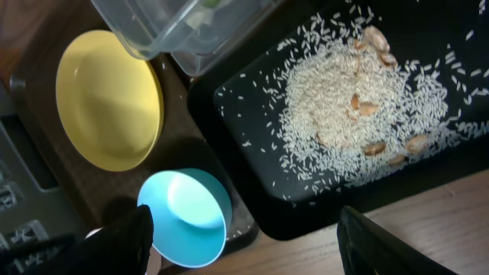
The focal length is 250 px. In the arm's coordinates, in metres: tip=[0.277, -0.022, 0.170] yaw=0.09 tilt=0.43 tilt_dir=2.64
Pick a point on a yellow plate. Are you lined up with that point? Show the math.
Yellow plate: at (109, 98)
Spot straight below the gripper: (304, 139)
Gap right in the picture ≈ -0.268 m
Gap up in the picture ≈ 0.038 m
Picture right, in the arm's axes = (cos(yaw), sin(yaw)) = (cos(0.09), sin(0.09)) = (0.996, 0.090)
Picture up, in the arm's axes = (-sin(yaw), cos(yaw)) = (-0.090, 0.996)
Move = gap right * picture right + gap up * picture up = -0.268 * (0.996, 0.090) + 0.038 * (-0.090, 0.996) = (-0.270, 0.014) m
Target = tip + move = (0.277, -0.022) + (-0.270, 0.014) = (0.007, -0.008) m
Distance to move = sqrt((-0.270)^2 + 0.014^2) = 0.270 m
Lined up (within 0.02 m)? 0.270 >= 0.02, so no
